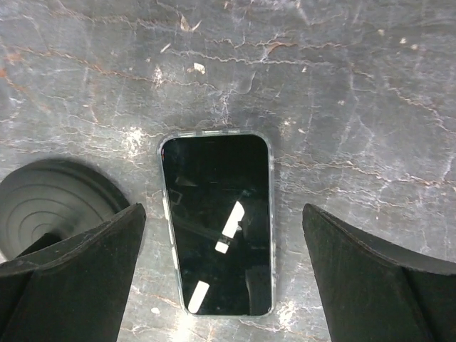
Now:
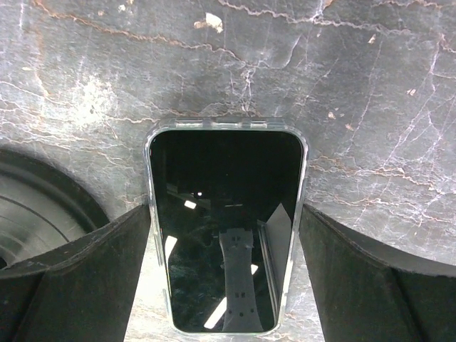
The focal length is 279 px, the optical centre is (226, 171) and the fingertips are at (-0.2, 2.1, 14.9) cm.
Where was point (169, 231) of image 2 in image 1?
[178, 217]
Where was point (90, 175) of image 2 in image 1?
[122, 177]
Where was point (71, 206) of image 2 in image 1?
[108, 198]
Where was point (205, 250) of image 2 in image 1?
[205, 232]
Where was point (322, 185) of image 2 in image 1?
[290, 178]
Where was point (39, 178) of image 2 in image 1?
[90, 178]
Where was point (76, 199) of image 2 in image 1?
[112, 194]
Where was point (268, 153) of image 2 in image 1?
[242, 151]
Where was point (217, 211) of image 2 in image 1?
[211, 197]
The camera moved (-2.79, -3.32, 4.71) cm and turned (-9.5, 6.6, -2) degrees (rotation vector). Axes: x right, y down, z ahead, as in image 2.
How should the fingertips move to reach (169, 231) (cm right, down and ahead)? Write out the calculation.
Same point in image 1: (178, 217)
Lens distortion: small
Without the rotation = (178, 217) rotated by (9.5, -6.6, 2) degrees = (144, 169)
Disparity in y = 169 - 231 = -62 px
Pixels from centre = 169 - 171 = -2 px
Depth = (focal length * move down - pixels from centre * move ahead) / disparity = (279 * (-3.32) - (-2) * 4.71) / (-62) = (-926.28 - (-9.42)) / (-62) = -916.86 / (-62) = 14.8 cm
Right of the camera = (x - centre x) * depth / focal length = (169 - 226) * 14.8 / 279 = -3.0 cm
Down from the camera = (y - centre y) * depth / focal length = (231 - 171) * 14.8 / 279 = 3.2 cm
Offset = (right, down, depth) - fingertips = (-3.0, 3.2, 14.8) - (-0.2, 2.1, 14.9) = (-2.8, 1.1, -0.1) cm
Between the fingers? maybe
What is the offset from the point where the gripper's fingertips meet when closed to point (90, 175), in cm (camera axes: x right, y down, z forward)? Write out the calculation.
Same point in image 1: (122, 177)
Lens distortion: small
Without the rotation = (122, 177) rotated by (9.5, -6.6, 2) degrees = (83, 125)
Disparity in y = 125 - 175 = -50 px
Pixels from centre = 125 - 171 = -46 px
Depth = (focal length * move down - pixels from centre * move ahead) / disparity = (279 * (-3.32) - (-46) * 4.71) / (-50) = (-926.28 - (-216.66)) / (-50) = -709.62 / (-50) = 14.2 cm
Right of the camera = (x - centre x) * depth / focal length = (90 - 226) * 14.2 / 279 = -6.9 cm
Down from the camera = (y - centre y) * depth / focal length = (175 - 171) * 14.2 / 279 = 0.2 cm
Offset = (right, down, depth) - fingertips = (-6.9, 0.2, 14.2) - (-0.2, 2.1, 14.9) = (-6.7, -1.9, -0.7) cm
Between the fingers? no
